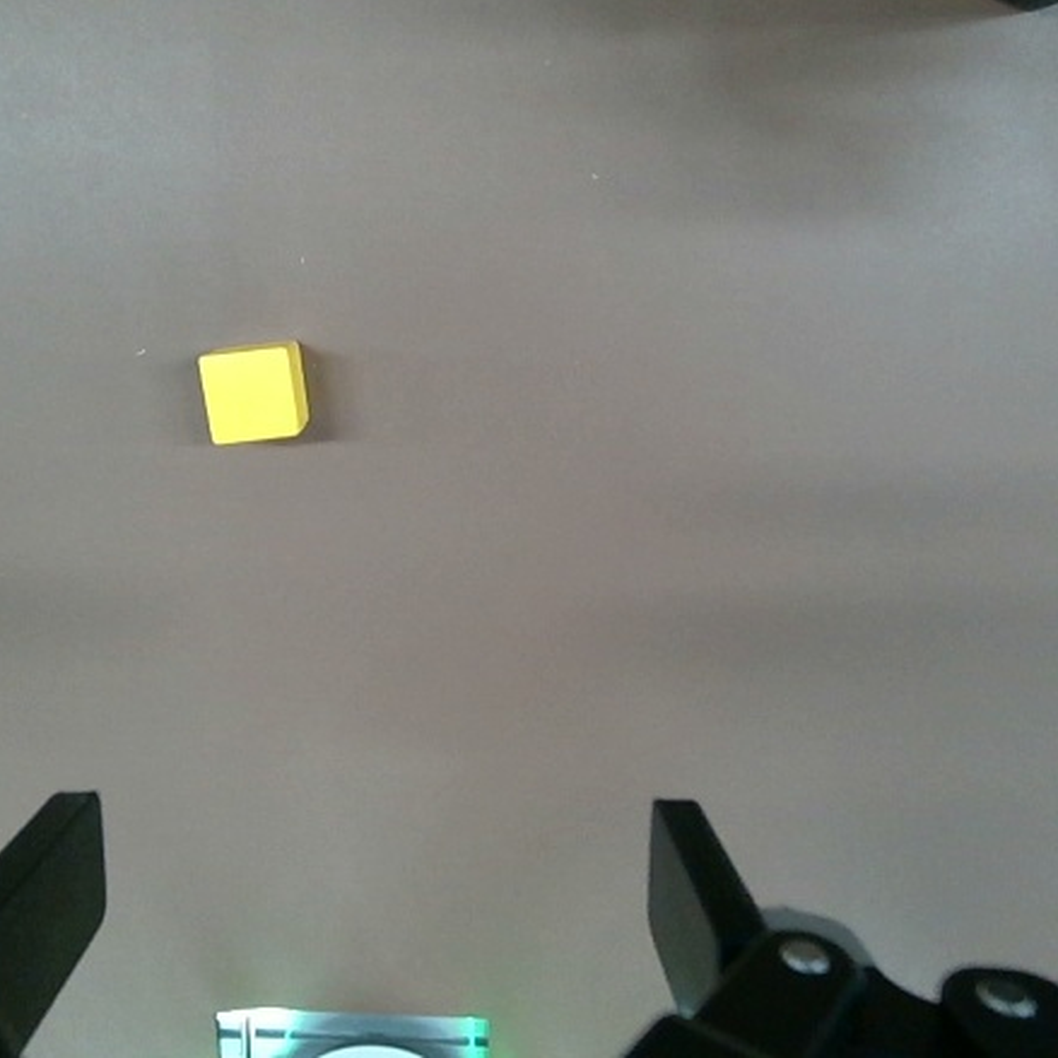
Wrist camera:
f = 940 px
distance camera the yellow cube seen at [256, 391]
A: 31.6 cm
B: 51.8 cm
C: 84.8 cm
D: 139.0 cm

B: 51.8 cm

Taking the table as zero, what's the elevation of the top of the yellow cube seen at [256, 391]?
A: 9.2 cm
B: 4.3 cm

B: 4.3 cm

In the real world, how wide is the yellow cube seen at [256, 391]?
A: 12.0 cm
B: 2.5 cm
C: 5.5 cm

C: 5.5 cm

